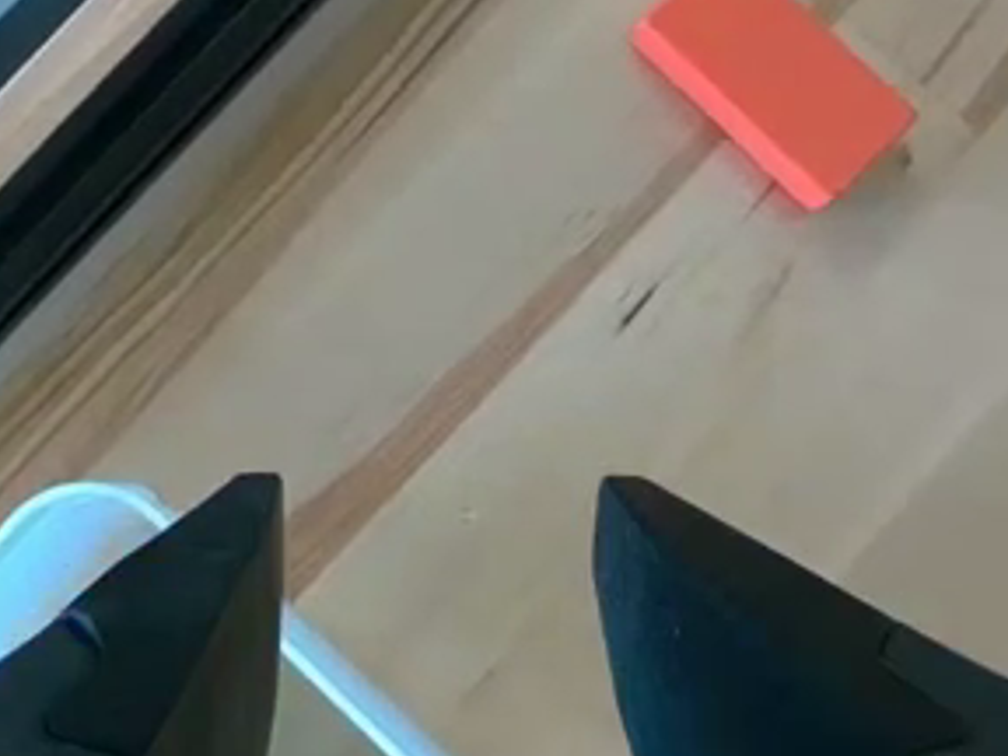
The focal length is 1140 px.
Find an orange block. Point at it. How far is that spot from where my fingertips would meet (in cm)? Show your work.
Where the fingertips would meet: at (459, 533), depth: about 11.0 cm
Orange block: at (733, 40), depth: about 26.2 cm
Ahead = object depth - fingertip depth = 26.2 - 11.0 = 15.2 cm
Right of the fingertips: about 7.8 cm
Down from the fingertips: about -8.8 cm
Total distance = sqrt(ahead^2 + right^2 + down^2) = sqrt(15.2^2 + 7.8^2 + (-8.8)^2) = 19.2 cm
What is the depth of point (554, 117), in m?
0.278
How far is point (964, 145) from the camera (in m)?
0.272
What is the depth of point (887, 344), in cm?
26.8
